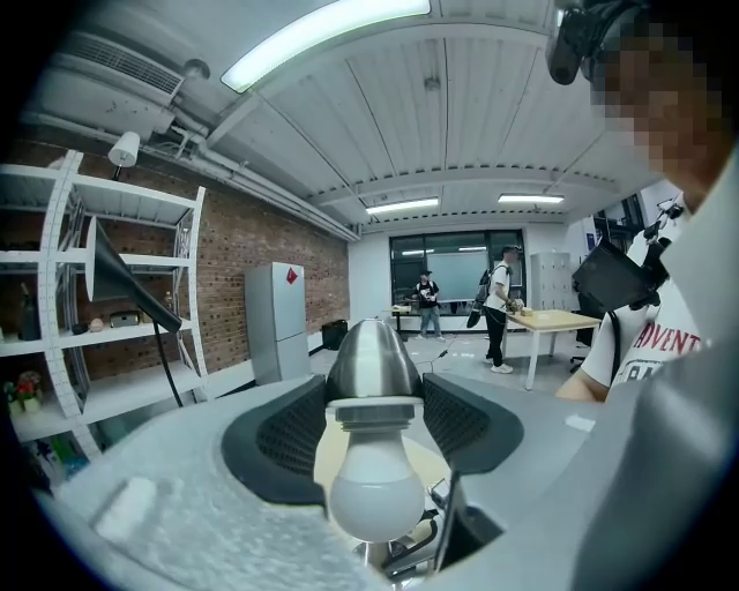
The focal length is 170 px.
Guess how far the spot at column 464, row 353 is from the lens. I need it in feet. Answer: 8.7 feet
Give the depth of the spot at column 265, row 194 relative to the camera. I need it in feet. Answer: 5.9 feet
What is the depth value of the spot at column 293, row 242? I need it in feet. Answer: 8.8 feet
The spot at column 237, row 357: more than 11 feet from the lens or not? Answer: nope
